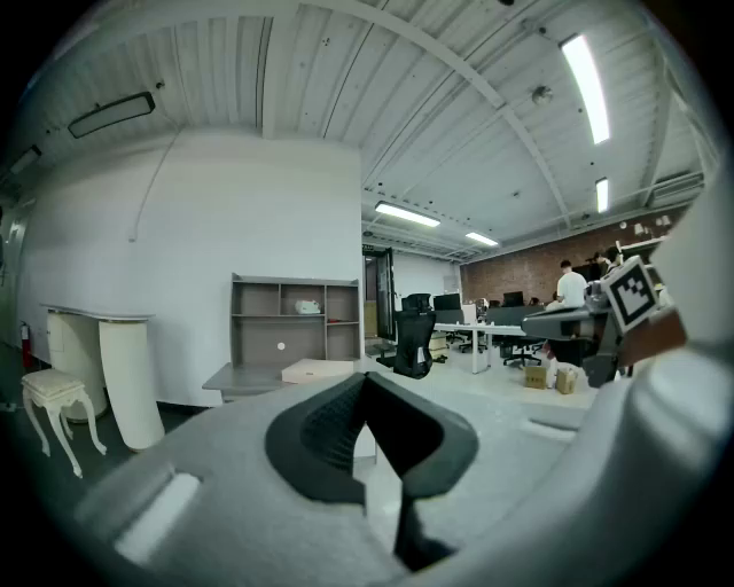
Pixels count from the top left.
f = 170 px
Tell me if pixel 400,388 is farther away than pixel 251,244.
no
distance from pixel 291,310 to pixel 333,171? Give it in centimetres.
approx. 133.3 cm
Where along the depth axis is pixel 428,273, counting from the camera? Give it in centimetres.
approx. 494.7 cm
